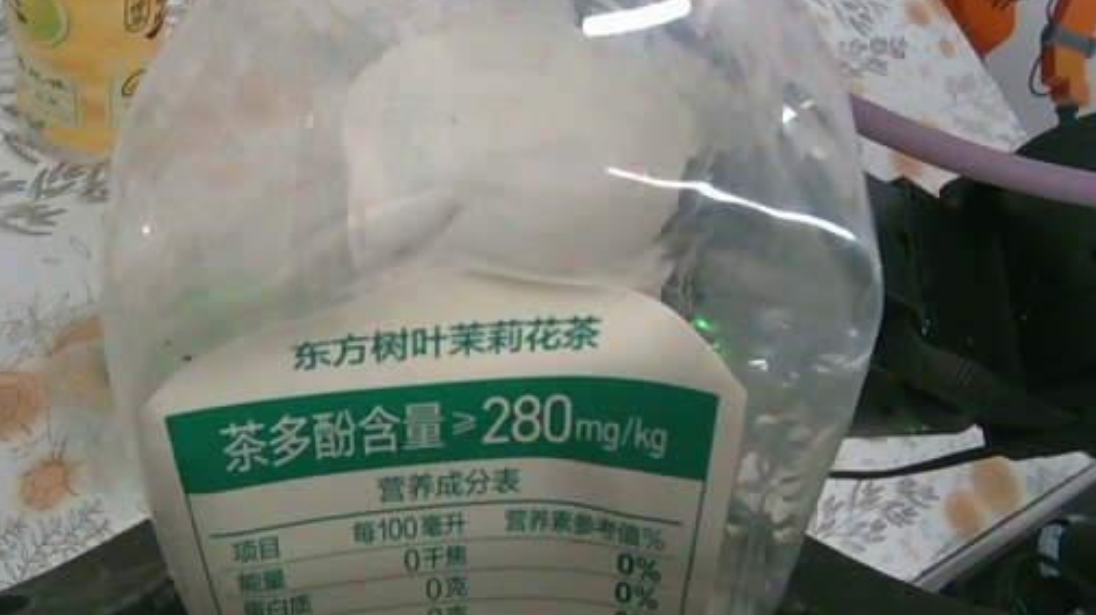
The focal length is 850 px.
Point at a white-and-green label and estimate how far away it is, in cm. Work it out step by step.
Pixel: (442, 494)
Endpoints: (172, 566), (712, 566)
Span in pixels = 712 - 172 = 540 px
Physical span ≈ 4.4 cm
Distance from the camera = focal length · physical span / span in pixels = 850 · 4.4 / 540 = 6.9 cm
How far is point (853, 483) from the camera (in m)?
0.500
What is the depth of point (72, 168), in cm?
40.5
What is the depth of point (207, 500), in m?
0.064
